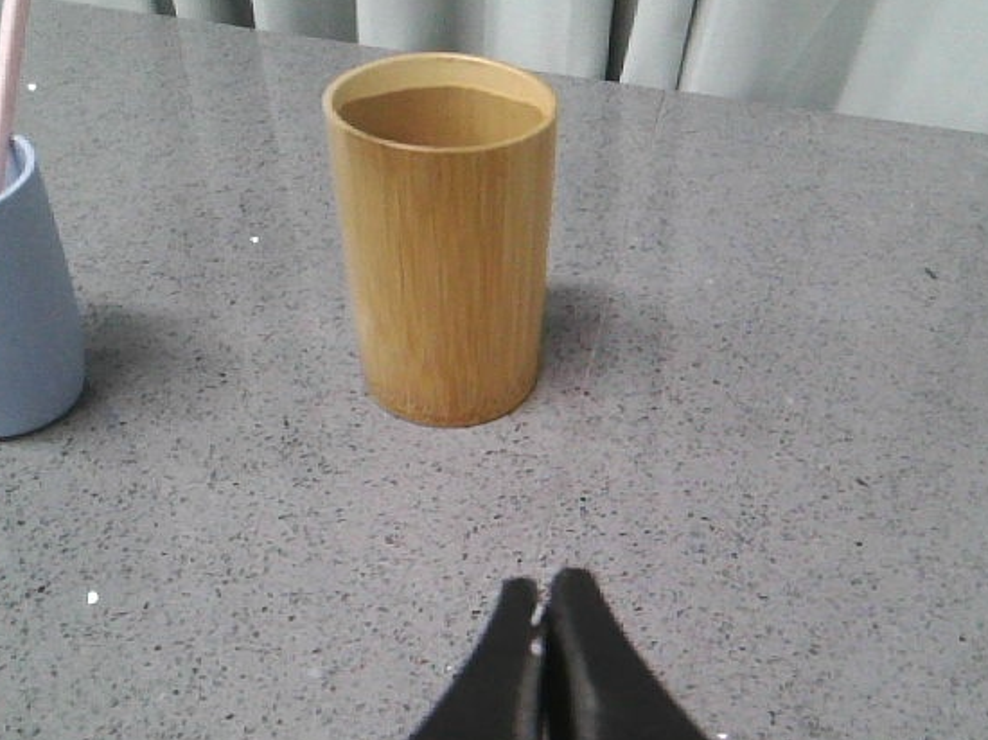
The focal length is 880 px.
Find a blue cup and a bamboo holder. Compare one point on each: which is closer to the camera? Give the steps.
Blue cup: at (31, 340), depth: about 33.2 cm
Bamboo holder: at (462, 196), depth: about 29.8 cm
Compare the depths: 29.8 < 33.2
Closer to the camera: bamboo holder
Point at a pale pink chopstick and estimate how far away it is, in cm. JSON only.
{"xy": [9, 61], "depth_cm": 30.8}
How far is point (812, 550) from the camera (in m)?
0.340
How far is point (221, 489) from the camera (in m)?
0.344
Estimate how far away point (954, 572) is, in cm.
33.7
